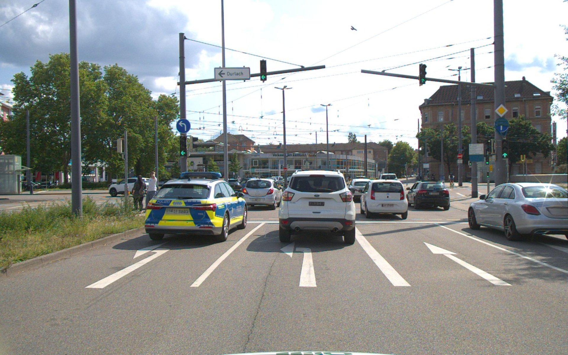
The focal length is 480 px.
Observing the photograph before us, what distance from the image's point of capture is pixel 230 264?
849cm

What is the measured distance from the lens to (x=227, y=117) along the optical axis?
27.6 m

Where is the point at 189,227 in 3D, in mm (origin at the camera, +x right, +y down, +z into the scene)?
(-2149, 1087, 10342)

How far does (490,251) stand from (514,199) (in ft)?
9.43

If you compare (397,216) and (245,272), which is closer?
(245,272)

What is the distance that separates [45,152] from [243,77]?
64.1m

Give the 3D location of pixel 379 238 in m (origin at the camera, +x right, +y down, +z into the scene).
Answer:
(2.37, 1.58, 12.44)

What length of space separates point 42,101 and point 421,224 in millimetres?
75147

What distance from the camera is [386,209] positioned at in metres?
18.1

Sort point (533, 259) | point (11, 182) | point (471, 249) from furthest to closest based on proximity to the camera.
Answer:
point (11, 182) → point (471, 249) → point (533, 259)

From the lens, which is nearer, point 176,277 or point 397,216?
point 176,277

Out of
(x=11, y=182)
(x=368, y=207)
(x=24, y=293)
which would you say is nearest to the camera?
(x=24, y=293)

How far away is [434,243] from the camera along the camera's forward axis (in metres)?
11.4

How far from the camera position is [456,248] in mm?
10681

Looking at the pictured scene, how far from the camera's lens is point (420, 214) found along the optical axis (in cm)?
2102

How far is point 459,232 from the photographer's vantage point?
14029 mm

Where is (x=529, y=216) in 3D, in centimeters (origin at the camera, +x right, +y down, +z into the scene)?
(579, 95, 1147)

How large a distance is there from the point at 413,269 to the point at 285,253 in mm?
2802

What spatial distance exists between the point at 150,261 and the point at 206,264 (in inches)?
45.4

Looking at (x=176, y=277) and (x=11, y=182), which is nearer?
(x=176, y=277)

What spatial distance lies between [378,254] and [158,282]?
4619mm

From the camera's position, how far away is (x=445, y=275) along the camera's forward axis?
25.0 ft

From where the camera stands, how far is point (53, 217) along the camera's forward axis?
12579 millimetres
